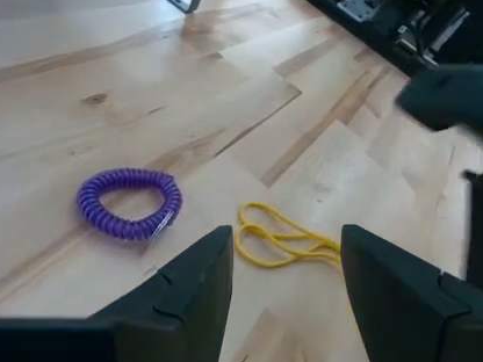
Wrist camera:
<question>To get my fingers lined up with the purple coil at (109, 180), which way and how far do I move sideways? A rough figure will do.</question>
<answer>0.09 meters to the left, approximately.</answer>
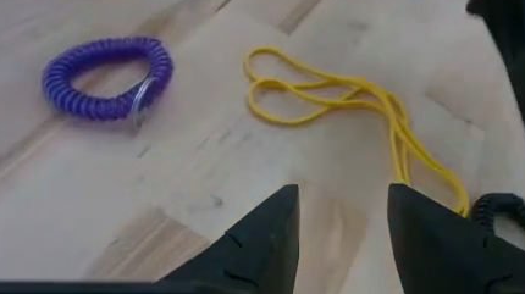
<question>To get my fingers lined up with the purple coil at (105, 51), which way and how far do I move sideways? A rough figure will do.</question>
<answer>0.11 meters to the left, approximately.</answer>
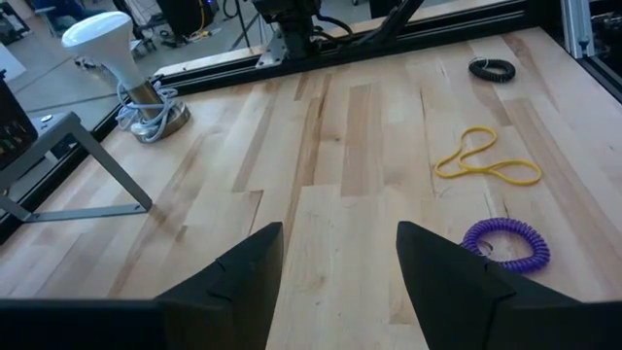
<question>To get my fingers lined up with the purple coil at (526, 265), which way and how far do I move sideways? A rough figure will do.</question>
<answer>0.14 meters to the right, approximately.</answer>
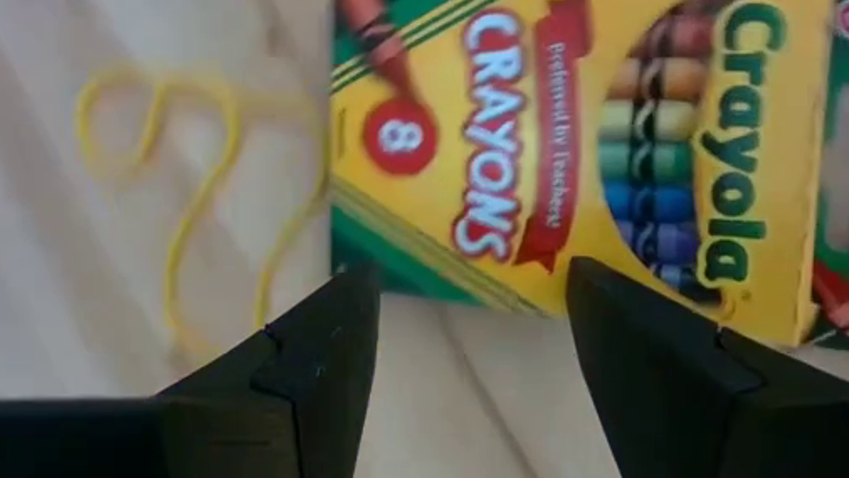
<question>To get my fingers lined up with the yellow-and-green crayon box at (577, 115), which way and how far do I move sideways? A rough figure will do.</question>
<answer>0.02 meters to the right, approximately.</answer>
